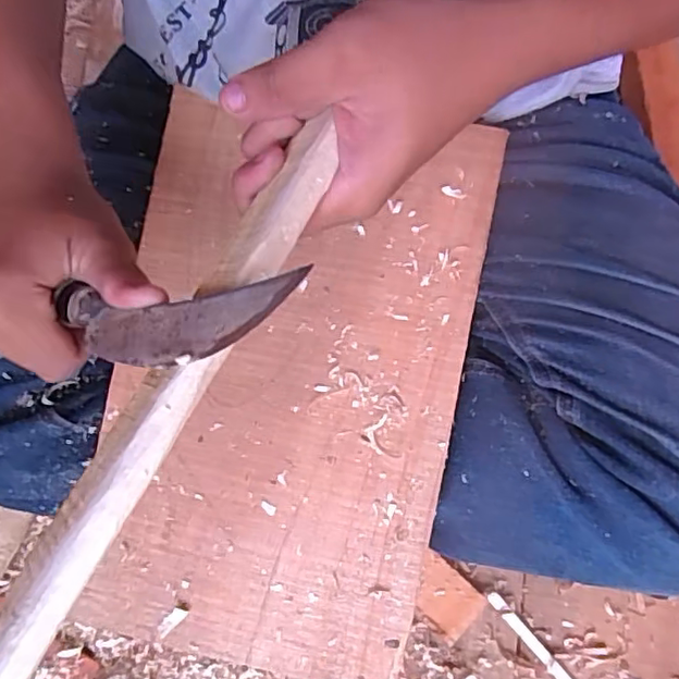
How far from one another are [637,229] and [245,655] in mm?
332

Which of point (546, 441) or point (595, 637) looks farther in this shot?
point (595, 637)

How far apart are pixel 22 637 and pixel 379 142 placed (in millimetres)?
201

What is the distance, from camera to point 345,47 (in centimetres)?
21.7

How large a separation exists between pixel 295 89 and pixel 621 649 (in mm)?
495

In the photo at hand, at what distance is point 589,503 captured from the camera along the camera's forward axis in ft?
1.07

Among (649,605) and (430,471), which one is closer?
(430,471)

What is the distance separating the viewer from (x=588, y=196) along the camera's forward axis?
394mm

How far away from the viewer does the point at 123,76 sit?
46.9 cm

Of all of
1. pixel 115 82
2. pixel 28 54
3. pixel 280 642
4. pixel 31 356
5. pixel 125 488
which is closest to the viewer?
pixel 125 488

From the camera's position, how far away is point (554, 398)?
34.1 cm

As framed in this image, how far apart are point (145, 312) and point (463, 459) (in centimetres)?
20.9

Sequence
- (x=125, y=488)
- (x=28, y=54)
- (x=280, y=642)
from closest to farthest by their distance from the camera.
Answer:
1. (x=125, y=488)
2. (x=28, y=54)
3. (x=280, y=642)

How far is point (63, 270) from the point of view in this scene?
255 millimetres

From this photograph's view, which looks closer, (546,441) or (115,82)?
(546,441)

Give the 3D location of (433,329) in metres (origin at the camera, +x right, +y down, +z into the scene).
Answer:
(0.053, -0.006, 0.363)

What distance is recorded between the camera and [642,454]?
313mm

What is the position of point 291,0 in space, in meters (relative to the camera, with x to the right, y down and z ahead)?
(-0.021, -0.149, 0.287)

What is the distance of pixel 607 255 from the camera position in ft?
1.20

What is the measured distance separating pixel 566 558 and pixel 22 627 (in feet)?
0.91

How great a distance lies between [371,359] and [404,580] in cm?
12.3

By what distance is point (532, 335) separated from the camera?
357 mm

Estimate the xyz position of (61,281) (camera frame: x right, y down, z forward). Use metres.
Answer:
(-0.112, -0.023, 0.256)
